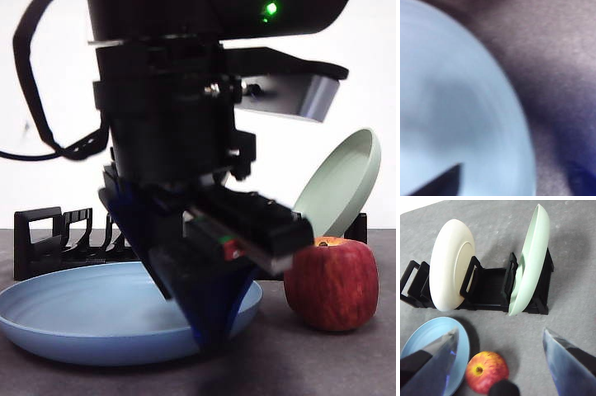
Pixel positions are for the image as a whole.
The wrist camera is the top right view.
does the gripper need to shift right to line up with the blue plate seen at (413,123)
no
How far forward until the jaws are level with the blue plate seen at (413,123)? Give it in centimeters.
4.3
